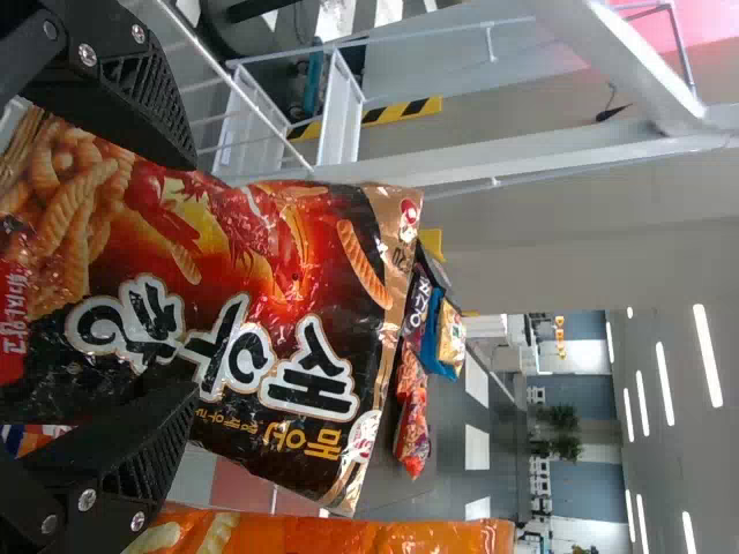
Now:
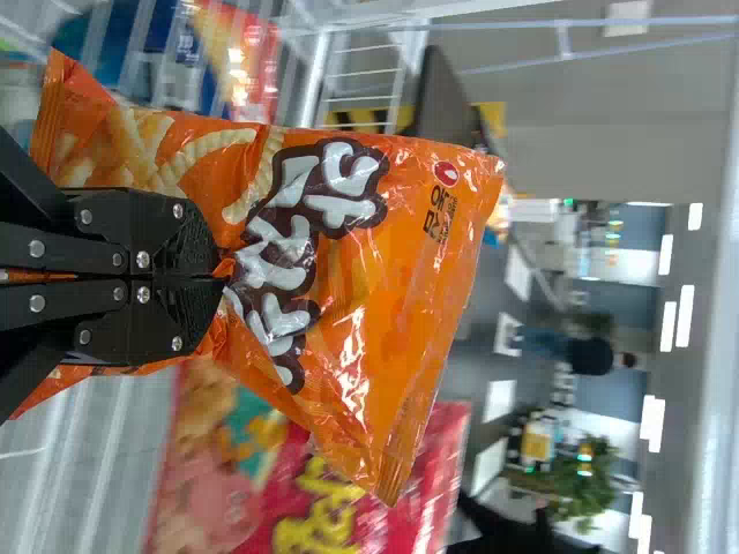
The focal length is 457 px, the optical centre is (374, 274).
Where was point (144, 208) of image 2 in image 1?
moved
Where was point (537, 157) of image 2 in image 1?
[480, 276]
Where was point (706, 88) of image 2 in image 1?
[630, 203]
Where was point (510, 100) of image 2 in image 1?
[445, 226]
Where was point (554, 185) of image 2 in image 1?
[501, 300]
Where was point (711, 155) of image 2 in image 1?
[647, 261]
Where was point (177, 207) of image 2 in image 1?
moved
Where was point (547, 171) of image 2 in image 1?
[492, 288]
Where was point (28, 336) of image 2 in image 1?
on the gripper
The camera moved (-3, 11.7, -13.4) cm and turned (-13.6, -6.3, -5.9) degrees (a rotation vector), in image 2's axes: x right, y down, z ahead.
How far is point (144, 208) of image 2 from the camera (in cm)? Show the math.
In image 1: it moved, so can't triangulate
Depth: about 13.1 cm
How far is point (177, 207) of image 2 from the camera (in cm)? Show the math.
In image 1: it moved, so can't triangulate
Depth: about 14.5 cm
